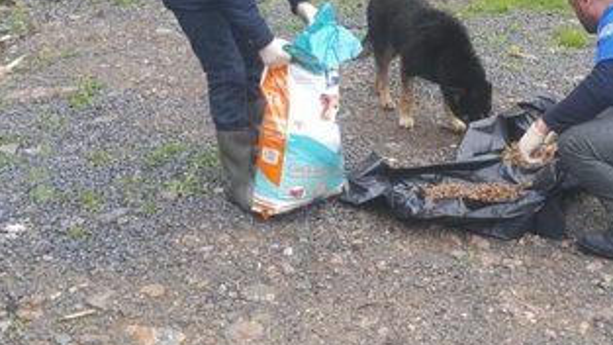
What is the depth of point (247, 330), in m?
3.871
